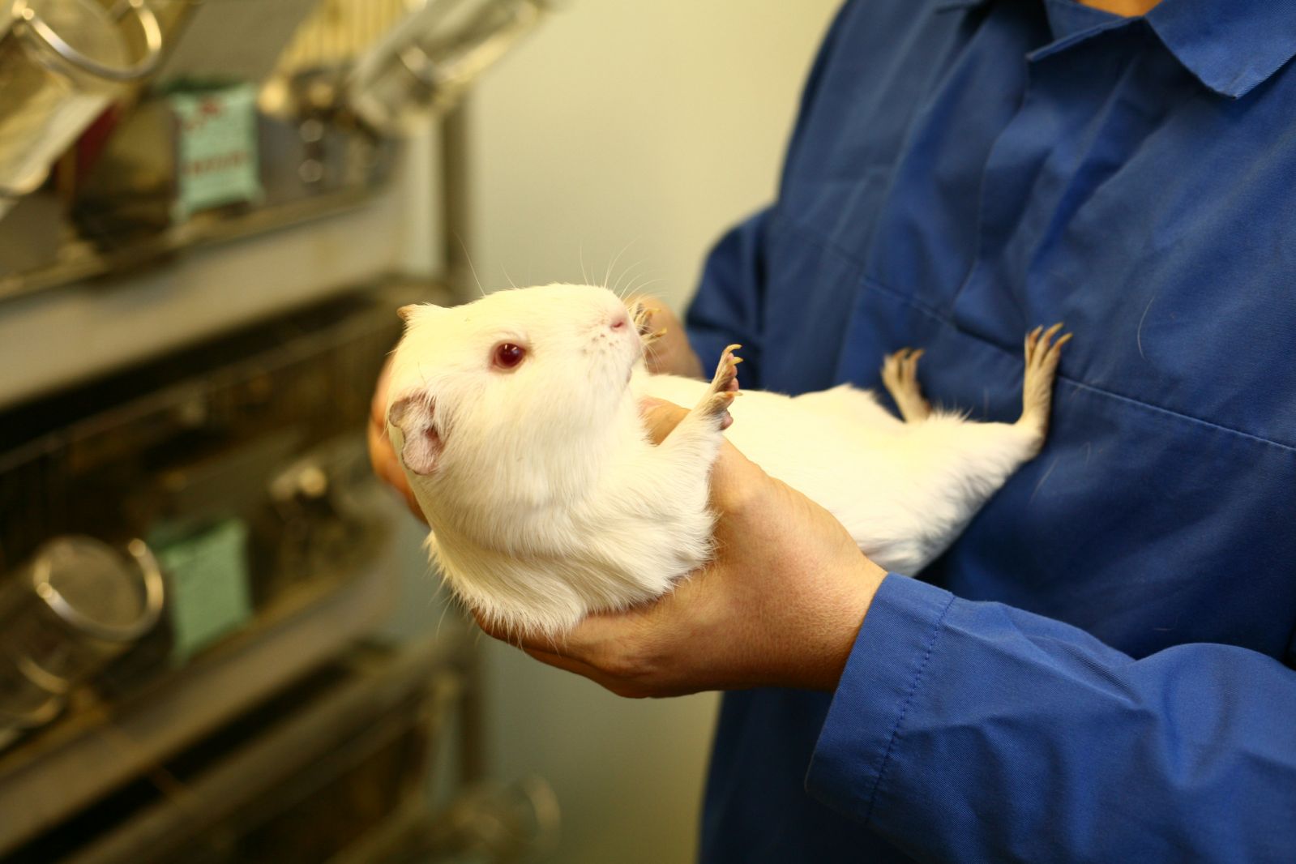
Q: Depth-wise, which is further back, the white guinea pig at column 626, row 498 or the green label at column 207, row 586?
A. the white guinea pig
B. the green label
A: B. the green label
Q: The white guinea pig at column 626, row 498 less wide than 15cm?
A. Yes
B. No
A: A. Yes
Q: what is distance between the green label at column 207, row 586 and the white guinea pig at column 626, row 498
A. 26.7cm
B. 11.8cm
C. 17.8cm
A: A. 26.7cm
